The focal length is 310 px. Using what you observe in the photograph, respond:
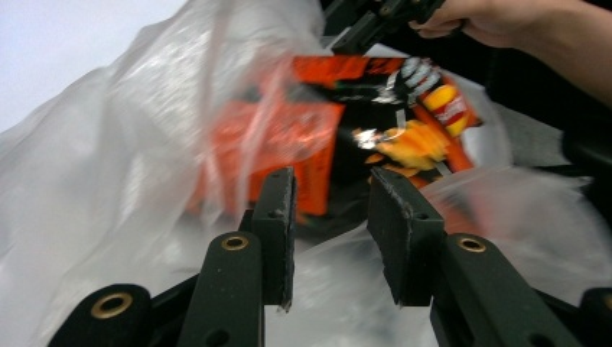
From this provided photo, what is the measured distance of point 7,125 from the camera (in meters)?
0.223

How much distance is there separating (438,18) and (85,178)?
0.285 m

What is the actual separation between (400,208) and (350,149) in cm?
8.3

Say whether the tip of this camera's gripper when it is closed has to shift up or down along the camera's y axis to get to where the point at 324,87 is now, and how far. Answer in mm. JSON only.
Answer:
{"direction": "up", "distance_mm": 58}

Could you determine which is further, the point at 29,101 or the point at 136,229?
the point at 29,101

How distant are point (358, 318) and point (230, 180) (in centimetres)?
11.8

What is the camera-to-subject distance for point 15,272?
17.3cm

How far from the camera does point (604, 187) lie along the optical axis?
1.035 ft

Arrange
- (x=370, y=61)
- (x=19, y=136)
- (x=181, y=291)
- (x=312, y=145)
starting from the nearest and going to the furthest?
(x=181, y=291) < (x=312, y=145) < (x=370, y=61) < (x=19, y=136)

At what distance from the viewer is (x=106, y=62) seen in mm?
276

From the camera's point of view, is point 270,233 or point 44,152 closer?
point 270,233

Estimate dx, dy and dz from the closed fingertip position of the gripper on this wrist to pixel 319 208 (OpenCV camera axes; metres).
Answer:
(-0.002, 0.011, 0.055)

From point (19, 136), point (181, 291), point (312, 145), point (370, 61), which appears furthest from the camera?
point (19, 136)

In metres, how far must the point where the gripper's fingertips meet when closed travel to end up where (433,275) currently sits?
0.047

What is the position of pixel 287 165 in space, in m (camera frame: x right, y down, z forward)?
(-0.010, -0.004, 0.169)

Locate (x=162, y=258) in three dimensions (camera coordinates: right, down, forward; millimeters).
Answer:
(-89, 52, 193)

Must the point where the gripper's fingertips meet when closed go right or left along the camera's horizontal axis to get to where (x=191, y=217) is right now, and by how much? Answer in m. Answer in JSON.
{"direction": "left", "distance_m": 0.086}

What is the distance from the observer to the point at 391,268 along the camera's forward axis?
83 mm

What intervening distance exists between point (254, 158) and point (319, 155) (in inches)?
1.48

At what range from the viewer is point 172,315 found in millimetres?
62

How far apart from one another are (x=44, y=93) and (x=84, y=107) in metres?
0.044

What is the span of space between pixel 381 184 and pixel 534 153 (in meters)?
1.567

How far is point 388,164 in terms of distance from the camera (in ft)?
0.504

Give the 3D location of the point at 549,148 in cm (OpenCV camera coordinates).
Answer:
(107.1, -11.3, 137.0)

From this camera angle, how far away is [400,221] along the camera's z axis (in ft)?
0.257

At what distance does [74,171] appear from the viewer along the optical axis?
211mm

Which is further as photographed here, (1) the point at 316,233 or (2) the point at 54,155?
(2) the point at 54,155
